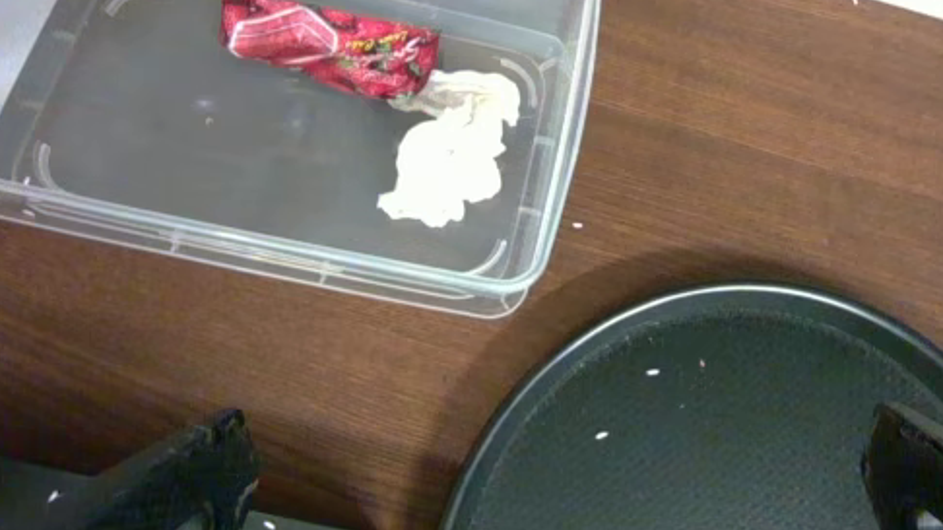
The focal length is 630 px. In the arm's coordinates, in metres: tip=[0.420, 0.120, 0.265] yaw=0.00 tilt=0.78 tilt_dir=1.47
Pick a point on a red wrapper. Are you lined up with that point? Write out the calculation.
Red wrapper: at (371, 57)
Going straight down, the gripper lands at: (512, 427)
Gap right in the image ≈ -0.094 m
Gap up in the image ≈ 0.211 m
Image right, in the arm's axes = (cos(yaw), sin(yaw)) = (cos(0.00), sin(0.00)) = (1.000, 0.000)
Image up, in the arm's axes = (-sin(yaw), cos(yaw)) = (0.000, 1.000)
Move = gap right × image right + gap up × image up = -0.094 × (1.000, 0.000) + 0.211 × (0.000, 1.000) = (-0.094, 0.211) m
Target = tip + move = (0.420, 0.120) + (-0.094, 0.211) = (0.326, 0.331) m
Distance to move = √((-0.094)² + 0.211²) = 0.231 m
Lined up (within 0.02 m)? 0.231 ≥ 0.02, so no
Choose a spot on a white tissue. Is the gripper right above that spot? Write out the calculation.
White tissue: at (453, 146)
Going straight down, the gripper lands at: (512, 427)
Gap right in the image ≈ -0.041 m
Gap up in the image ≈ 0.153 m
Image right, in the arm's axes = (cos(yaw), sin(yaw)) = (cos(0.00), sin(0.00)) = (1.000, 0.000)
Image up, in the arm's axes = (-sin(yaw), cos(yaw)) = (0.000, 1.000)
Move = gap right × image right + gap up × image up = -0.041 × (1.000, 0.000) + 0.153 × (0.000, 1.000) = (-0.041, 0.153) m
Target = tip + move = (0.420, 0.120) + (-0.041, 0.153) = (0.379, 0.273) m
Distance to move = √((-0.041)² + 0.153²) = 0.158 m
Lined up (within 0.02 m)? 0.158 ≥ 0.02, so no
